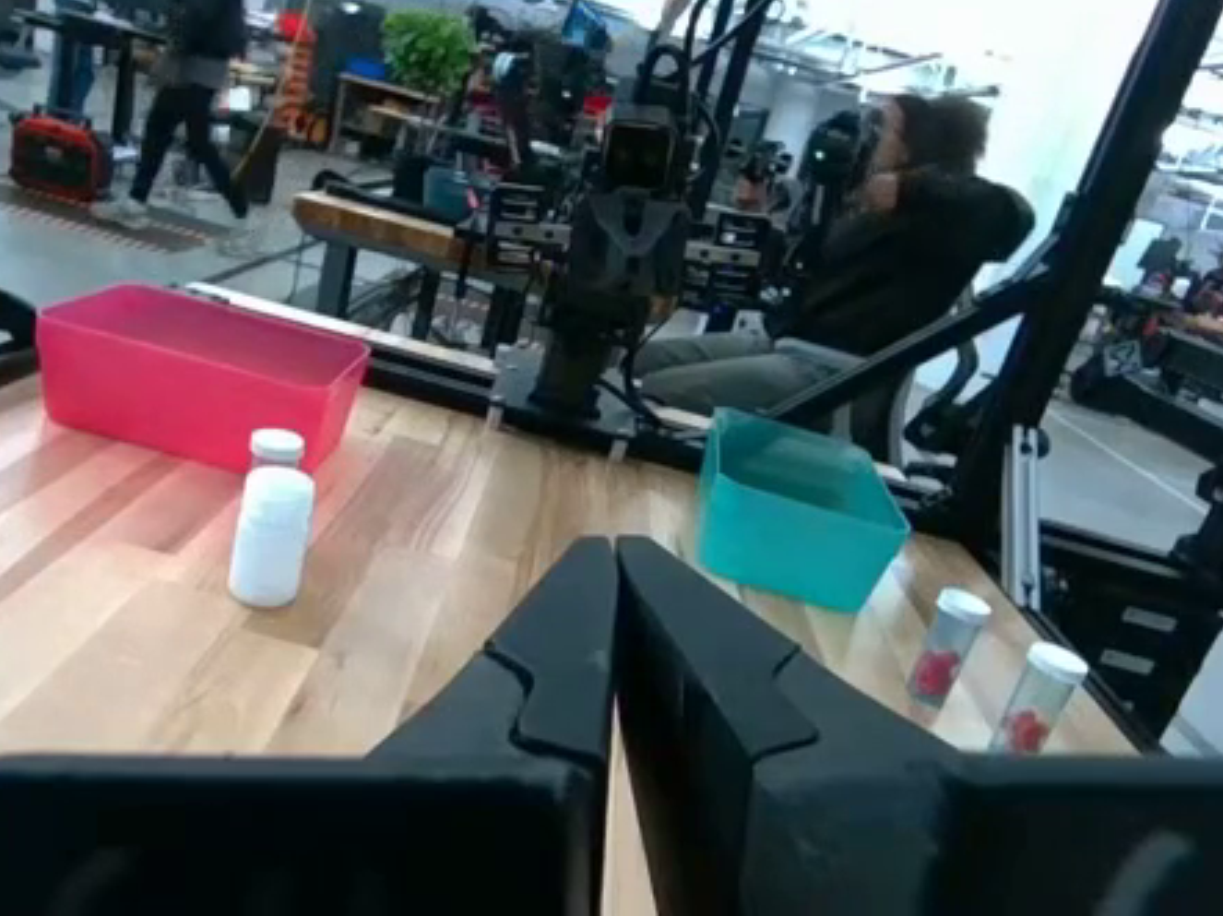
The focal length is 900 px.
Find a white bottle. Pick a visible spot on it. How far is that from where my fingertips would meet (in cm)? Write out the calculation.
Where the fingertips would meet: pixel (628, 581), depth ≈ 11.0 cm
White bottle: pixel (278, 488), depth ≈ 42.2 cm
Ahead = object depth - fingertip depth = 42.2 - 11.0 = 31.2 cm
Right of the fingertips ≈ -13.6 cm
Down from the fingertips ≈ 1.1 cm
Distance = sqrt(ahead^2 + right^2 + down^2) = sqrt(31.2^2 + (-13.6)^2 + 1.1^2) = 34.1 cm
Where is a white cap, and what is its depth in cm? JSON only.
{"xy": [961, 601], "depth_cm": 49.3}
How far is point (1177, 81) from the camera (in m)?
0.648
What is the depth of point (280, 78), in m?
4.462
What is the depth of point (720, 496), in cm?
57.8
